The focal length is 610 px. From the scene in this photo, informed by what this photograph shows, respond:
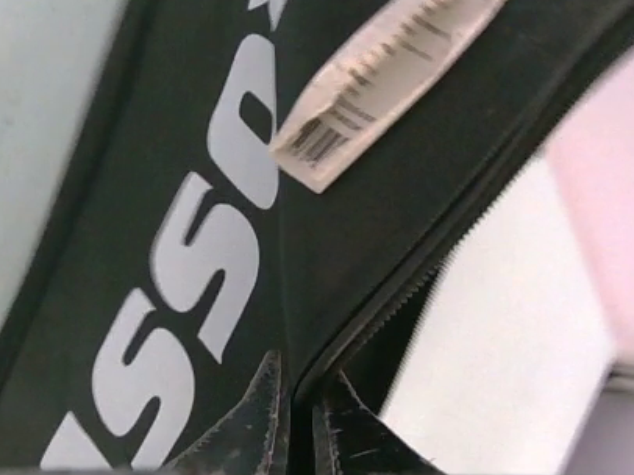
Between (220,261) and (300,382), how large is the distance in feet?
0.25

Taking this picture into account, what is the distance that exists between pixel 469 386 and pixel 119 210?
1.195 ft

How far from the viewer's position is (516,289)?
21.98 inches

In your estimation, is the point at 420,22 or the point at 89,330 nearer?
the point at 420,22

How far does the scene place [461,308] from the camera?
49.8cm

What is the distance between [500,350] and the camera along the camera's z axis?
53.8cm

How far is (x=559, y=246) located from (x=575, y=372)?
0.14 meters

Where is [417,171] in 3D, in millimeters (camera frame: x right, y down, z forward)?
(19, -12, 115)

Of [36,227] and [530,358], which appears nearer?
[36,227]

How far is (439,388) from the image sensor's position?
1.562 ft

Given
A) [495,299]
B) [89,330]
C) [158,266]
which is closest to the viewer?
[158,266]

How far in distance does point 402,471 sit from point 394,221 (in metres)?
0.05

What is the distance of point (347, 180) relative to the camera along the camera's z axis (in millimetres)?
123

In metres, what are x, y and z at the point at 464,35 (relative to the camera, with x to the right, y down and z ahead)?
(0.028, -0.038, 0.117)

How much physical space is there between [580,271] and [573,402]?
0.462ft

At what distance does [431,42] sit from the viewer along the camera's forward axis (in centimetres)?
11.9

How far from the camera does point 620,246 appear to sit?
24.00 inches

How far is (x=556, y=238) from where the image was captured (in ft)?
2.01

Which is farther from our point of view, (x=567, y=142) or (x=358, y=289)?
(x=567, y=142)

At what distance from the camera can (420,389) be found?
0.46m

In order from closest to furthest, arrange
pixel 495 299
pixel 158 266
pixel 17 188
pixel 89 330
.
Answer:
pixel 158 266 < pixel 89 330 < pixel 17 188 < pixel 495 299

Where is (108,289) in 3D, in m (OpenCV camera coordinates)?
(-0.078, 0.019, 0.221)

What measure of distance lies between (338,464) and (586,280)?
64.8cm
